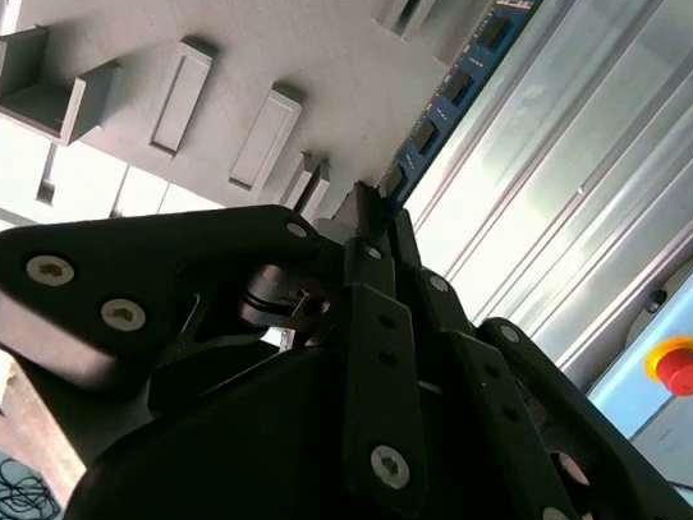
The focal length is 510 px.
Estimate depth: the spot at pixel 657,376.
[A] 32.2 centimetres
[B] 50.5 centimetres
[A]
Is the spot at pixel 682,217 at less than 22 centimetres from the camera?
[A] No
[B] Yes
[A]
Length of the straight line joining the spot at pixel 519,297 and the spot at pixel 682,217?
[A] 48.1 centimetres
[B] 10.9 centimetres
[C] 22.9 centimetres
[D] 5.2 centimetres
[B]
